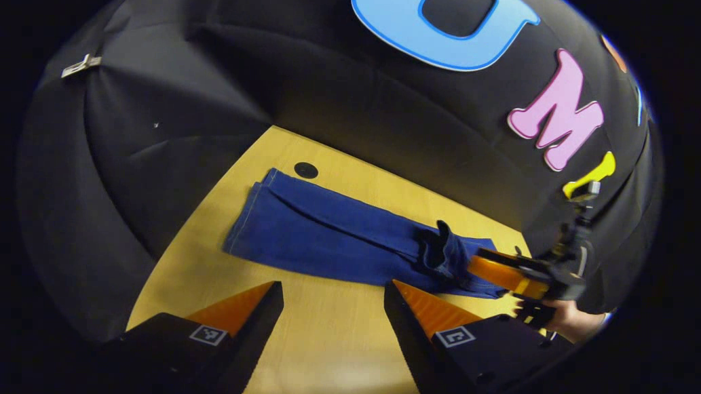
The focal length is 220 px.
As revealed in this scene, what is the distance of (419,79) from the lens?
12.94 inches

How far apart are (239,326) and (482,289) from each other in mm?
533

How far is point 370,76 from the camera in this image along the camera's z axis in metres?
0.345

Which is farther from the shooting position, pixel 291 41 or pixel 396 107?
pixel 396 107

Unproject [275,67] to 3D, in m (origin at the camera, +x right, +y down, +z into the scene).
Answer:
(-0.148, -0.292, 0.347)

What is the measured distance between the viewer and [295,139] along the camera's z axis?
0.538 meters

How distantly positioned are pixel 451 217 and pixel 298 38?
62.9cm

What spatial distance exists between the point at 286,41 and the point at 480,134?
448 millimetres

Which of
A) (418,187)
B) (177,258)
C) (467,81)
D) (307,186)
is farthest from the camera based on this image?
(418,187)

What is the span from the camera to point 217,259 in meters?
0.254

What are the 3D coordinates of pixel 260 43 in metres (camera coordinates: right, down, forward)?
(-0.168, -0.329, 0.291)

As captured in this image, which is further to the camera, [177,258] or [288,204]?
[288,204]

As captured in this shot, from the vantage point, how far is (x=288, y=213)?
37.0cm

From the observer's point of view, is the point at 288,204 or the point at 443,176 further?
the point at 443,176

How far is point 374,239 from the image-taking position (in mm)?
410

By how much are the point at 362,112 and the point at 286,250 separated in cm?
34.2

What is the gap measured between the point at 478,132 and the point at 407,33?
277 mm

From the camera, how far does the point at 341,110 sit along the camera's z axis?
0.440m

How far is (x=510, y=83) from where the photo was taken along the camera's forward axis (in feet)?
0.889

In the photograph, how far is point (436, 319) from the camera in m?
0.091

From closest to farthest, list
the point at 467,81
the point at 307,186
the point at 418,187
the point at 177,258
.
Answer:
the point at 177,258 < the point at 467,81 < the point at 307,186 < the point at 418,187

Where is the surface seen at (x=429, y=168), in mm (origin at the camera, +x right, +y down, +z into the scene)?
(210, -84, 556)

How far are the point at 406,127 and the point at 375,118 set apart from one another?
71 millimetres
